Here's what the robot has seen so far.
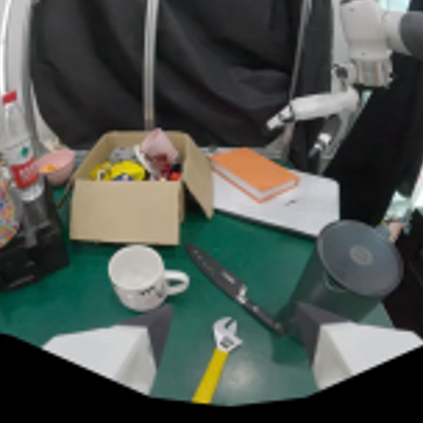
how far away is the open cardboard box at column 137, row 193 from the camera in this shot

47.5 centimeters

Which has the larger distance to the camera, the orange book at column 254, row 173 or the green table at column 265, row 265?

The orange book

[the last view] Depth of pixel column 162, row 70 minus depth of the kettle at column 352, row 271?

41.2 centimeters

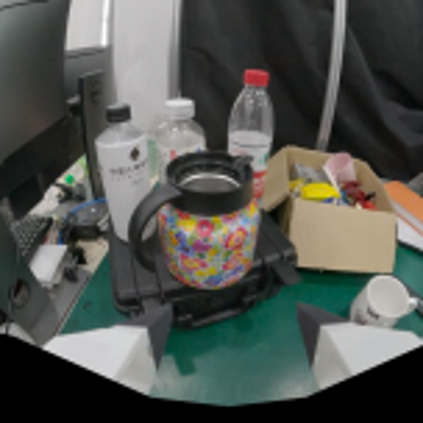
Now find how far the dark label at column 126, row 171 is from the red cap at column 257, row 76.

19.9 centimeters

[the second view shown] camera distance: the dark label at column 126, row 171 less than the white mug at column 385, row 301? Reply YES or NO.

YES

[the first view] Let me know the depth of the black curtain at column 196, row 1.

54.6 centimeters

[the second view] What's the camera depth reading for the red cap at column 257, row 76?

26.8 centimeters

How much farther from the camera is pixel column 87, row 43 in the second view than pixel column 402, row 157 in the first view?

20.3 centimeters

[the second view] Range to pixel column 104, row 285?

41.5 centimeters

